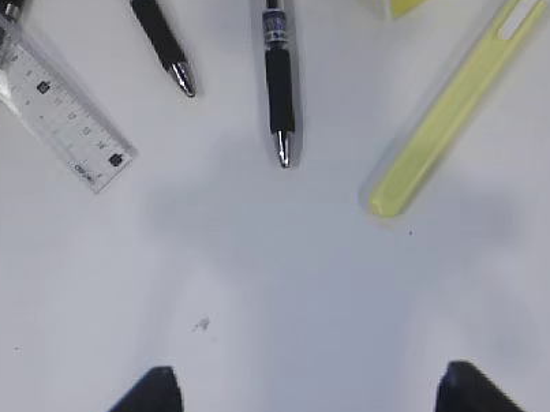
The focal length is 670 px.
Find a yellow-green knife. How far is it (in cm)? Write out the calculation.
Position in the image: (520, 12)
Edges: (449, 82), (479, 103)
Size in pixels = √((479 − 449)² + (103 − 82)²) = 37 px
Actual size ≈ 1.6 cm
Depth = focal length × actual size ÷ size in pixels = 670 × 1.6 ÷ 37 = 29.0 cm
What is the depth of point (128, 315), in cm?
32.0
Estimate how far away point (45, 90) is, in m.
0.33
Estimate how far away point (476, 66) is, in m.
0.29
